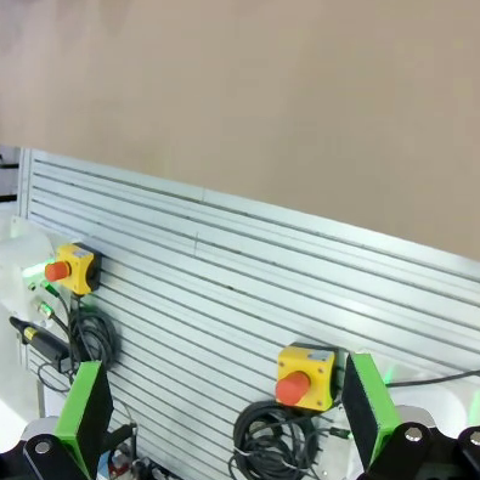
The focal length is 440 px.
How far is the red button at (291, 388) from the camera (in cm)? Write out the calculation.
True size ≈ 4.1 cm
Edge pixels: (276, 388), (308, 388)
Size in pixels = 308 - 276 = 32 px
Depth = focal length × true size / size in pixels = 440 × 4.1 / 32 = 56.4 cm
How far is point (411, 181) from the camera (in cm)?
39.3
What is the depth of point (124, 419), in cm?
88.6
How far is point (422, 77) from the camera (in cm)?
36.9
